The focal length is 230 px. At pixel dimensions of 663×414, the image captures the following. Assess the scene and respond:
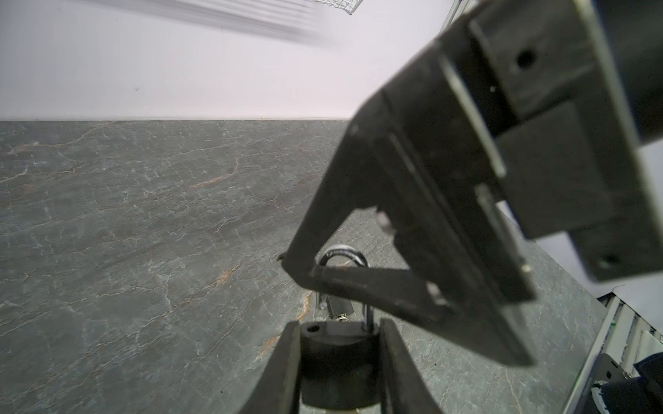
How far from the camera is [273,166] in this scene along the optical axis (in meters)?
0.481

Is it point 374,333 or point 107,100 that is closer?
point 374,333

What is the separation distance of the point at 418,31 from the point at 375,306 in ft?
2.740

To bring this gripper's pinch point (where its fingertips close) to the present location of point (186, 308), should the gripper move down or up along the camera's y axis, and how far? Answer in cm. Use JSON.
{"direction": "down", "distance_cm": 6.4}

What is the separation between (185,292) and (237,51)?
45.9cm

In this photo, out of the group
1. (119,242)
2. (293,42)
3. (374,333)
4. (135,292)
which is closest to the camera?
(374,333)

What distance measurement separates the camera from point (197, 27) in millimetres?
439

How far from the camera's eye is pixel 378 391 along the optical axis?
8.3cm

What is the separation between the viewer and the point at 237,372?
24.8 centimetres

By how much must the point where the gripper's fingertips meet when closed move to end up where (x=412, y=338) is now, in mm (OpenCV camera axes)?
(108, 127, 233)

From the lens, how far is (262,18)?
48.4 centimetres

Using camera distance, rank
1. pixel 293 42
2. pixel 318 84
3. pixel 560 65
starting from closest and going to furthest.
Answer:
pixel 560 65 → pixel 293 42 → pixel 318 84

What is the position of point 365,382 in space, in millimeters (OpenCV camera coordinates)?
(10, 58, 81)

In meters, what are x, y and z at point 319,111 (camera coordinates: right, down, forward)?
(-0.049, -0.258, 0.694)

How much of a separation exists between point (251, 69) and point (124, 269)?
0.446 m

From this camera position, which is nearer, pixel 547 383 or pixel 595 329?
pixel 547 383

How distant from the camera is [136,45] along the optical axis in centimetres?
41.2

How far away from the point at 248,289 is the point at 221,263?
0.052 m

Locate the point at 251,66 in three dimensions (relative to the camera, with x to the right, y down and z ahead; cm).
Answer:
(-19.1, -29.2, 52.7)

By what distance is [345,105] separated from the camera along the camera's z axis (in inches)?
28.80

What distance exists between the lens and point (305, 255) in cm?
8.1

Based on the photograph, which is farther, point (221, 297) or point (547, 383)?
point (547, 383)

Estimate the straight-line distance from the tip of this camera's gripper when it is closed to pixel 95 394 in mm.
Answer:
269

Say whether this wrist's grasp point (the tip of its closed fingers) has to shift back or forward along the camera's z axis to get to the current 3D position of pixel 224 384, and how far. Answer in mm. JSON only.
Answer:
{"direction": "forward", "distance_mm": 145}

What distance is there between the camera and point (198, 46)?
45.7 cm

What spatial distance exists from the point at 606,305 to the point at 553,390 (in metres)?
0.347

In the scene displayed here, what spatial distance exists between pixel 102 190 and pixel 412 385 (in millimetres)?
458
